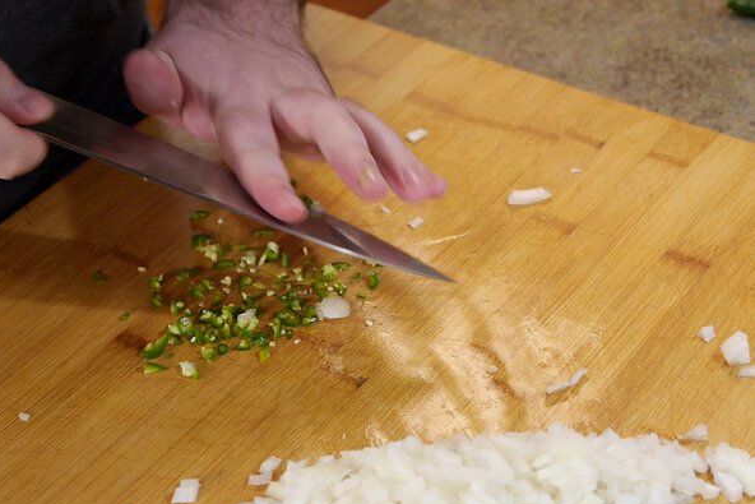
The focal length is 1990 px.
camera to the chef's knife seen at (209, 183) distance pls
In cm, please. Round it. 90cm
